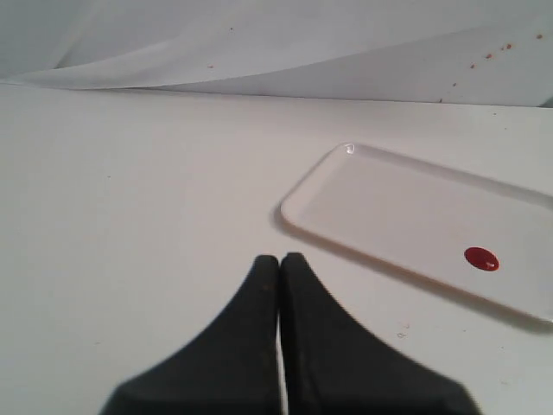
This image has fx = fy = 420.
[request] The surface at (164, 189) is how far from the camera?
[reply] 17.7 in
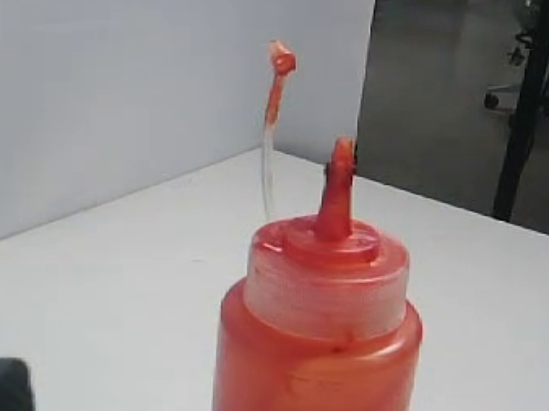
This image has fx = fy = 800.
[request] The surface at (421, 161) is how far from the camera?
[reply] 112.5 in
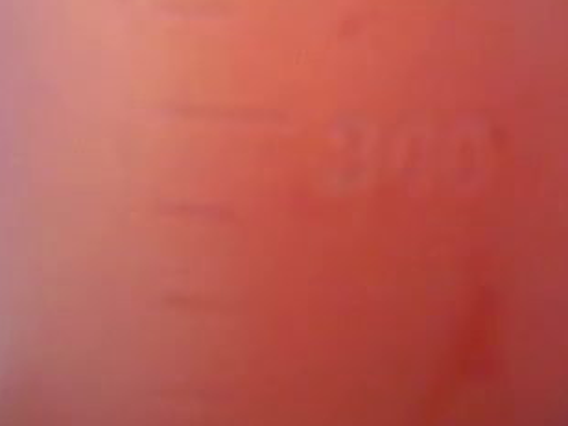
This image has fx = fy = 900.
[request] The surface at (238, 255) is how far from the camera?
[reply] 2.5 in
